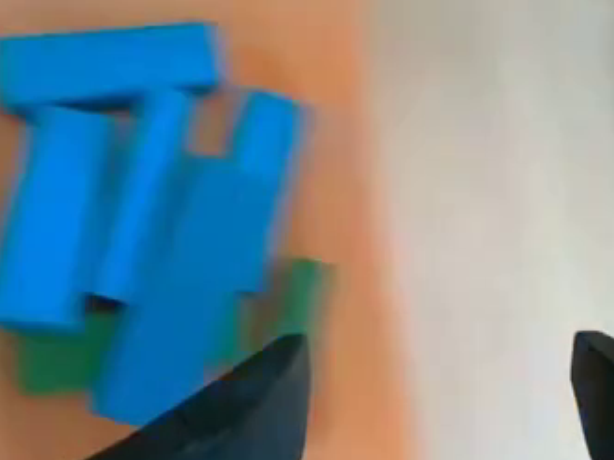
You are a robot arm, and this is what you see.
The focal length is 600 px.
What horizontal-and-vertical displacement aligns the gripper with the blue wooden block at (165, 111)?
[A] 85 millimetres to the right, 33 millimetres up
[B] 85 millimetres to the left, 33 millimetres up
[C] 85 millimetres to the left, 33 millimetres down
[D] 85 millimetres to the right, 33 millimetres down
[B] 85 millimetres to the left, 33 millimetres up
Robot self-check: advance 200 millimetres in gripper direction; still short of the blue wooden block at (165, 111)?
[A] No
[B] Yes
[A] No
How far should I advance the hand so its fingertips are level with the long blue block at (45, 254)?
[A] 143 millimetres
[B] 83 millimetres
[B] 83 millimetres
can u tell if the long blue block at (45, 254) is left or right of gripper
[A] left
[B] right
[A] left
